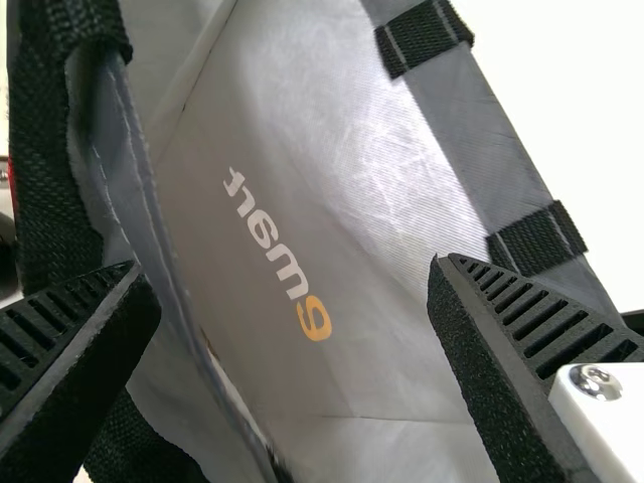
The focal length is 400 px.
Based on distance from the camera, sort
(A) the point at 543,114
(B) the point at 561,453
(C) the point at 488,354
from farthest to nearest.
(A) the point at 543,114 > (C) the point at 488,354 > (B) the point at 561,453

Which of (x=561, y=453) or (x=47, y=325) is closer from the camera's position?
(x=561, y=453)

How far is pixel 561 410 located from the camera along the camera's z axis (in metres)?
0.06

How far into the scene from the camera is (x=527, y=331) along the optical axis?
0.08 meters

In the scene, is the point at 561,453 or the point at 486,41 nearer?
the point at 561,453

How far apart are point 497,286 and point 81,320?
94mm

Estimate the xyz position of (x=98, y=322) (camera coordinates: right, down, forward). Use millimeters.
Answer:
(-48, 17, 83)

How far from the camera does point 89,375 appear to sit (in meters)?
0.08

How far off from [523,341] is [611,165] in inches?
19.11

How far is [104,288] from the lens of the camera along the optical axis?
0.317ft

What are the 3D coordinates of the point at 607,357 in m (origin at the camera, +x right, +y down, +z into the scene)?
(0.051, 0.021, 0.071)

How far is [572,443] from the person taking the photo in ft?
0.19

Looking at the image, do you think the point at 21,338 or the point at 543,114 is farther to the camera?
the point at 543,114

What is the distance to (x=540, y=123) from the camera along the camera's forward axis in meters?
0.51

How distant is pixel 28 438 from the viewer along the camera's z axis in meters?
0.06

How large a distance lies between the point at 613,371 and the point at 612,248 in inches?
19.38

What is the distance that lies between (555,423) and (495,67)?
0.59 m

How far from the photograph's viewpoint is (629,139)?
43.3cm

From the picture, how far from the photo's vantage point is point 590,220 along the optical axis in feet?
1.55

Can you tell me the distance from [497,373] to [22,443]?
80mm

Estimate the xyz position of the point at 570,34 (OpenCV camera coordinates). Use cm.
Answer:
(29.5, -24.6, 46.6)

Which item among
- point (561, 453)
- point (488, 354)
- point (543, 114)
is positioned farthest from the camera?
point (543, 114)

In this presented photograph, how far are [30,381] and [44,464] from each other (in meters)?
0.01
